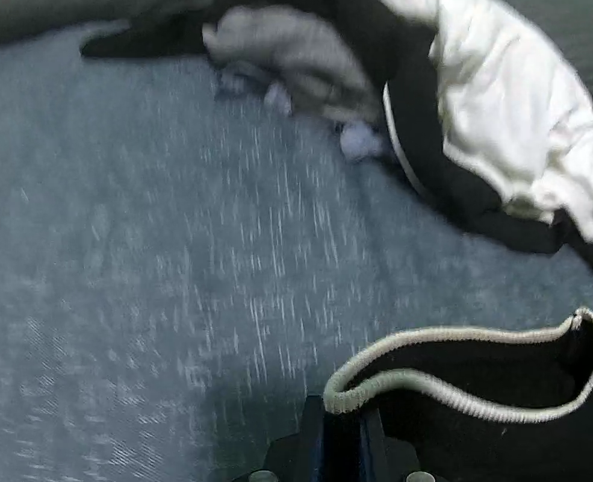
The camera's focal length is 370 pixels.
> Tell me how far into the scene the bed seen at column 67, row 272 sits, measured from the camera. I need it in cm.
About 18.9 centimeters
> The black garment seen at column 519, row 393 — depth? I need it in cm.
About 15.6 centimeters
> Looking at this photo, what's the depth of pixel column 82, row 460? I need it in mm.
About 132 millimeters
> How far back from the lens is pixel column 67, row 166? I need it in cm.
About 23.9 centimeters
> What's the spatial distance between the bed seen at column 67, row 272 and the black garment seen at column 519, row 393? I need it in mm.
About 263 millimeters
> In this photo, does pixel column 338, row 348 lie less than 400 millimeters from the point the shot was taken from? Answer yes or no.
Yes
